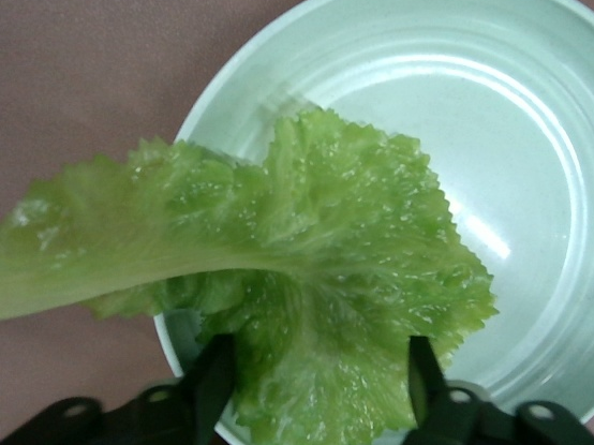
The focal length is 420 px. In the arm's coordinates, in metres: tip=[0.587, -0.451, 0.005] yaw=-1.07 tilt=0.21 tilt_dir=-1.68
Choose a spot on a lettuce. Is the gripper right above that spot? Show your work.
Lettuce: at (322, 272)
Going straight down, the gripper lands at: (320, 368)
Offset right in the picture: about 0.000 m
Offset up in the picture: about 0.048 m
Picture right, in the arm's axes = (cos(yaw), sin(yaw)) = (cos(-1.07), sin(-1.07)) = (0.480, -0.877)
Picture up, in the arm's axes = (-sin(yaw), cos(yaw)) = (0.877, 0.480)
Move = offset right * picture right + offset up * picture up = 0.000 * (0.480, -0.877) + 0.048 * (0.877, 0.480) = (0.042, 0.023) m
Target = tip + move = (0.587, -0.451) + (0.042, 0.023) = (0.629, -0.428) m
Length of the move = sqrt(0.042^2 + 0.023^2) = 0.048 m
Lined up (within 0.02 m)? 0.048 >= 0.02, so no
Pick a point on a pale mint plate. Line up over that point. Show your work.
Pale mint plate: at (558, 164)
Going straight down, the gripper lands at: (320, 368)
Offset right in the picture: about 0.097 m
Offset up in the picture: about 0.077 m
Picture right, in the arm's axes = (cos(yaw), sin(yaw)) = (cos(-1.07), sin(-1.07)) = (0.480, -0.877)
Picture up, in the arm's axes = (-sin(yaw), cos(yaw)) = (0.877, 0.480)
Move = offset right * picture right + offset up * picture up = 0.097 * (0.480, -0.877) + 0.077 * (0.877, 0.480) = (0.114, -0.048) m
Target = tip + move = (0.587, -0.451) + (0.114, -0.048) = (0.701, -0.499) m
Length of the move = sqrt(0.114^2 + (-0.048)^2) = 0.124 m
Lined up to begin with (within 0.02 m)? 0.124 >= 0.02, so no
